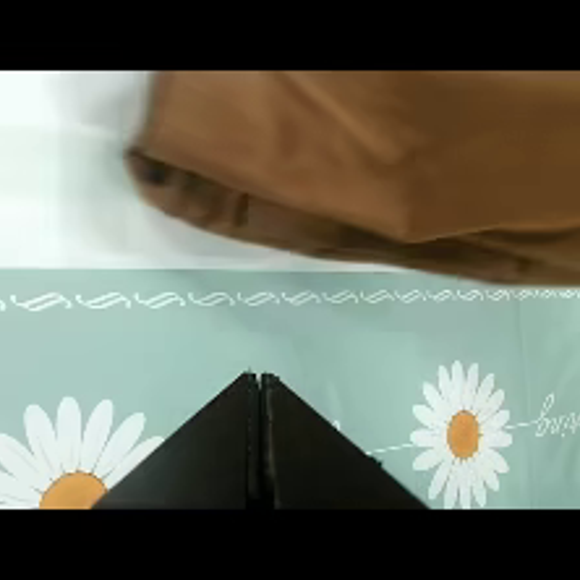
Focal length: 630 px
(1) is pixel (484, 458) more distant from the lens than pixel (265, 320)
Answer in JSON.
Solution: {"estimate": true}
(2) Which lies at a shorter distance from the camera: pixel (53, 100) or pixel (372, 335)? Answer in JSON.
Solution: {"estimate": "pixel (53, 100)"}
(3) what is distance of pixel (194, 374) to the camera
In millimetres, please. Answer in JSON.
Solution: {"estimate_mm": 382}
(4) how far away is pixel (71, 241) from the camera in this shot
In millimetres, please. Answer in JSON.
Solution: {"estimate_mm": 350}
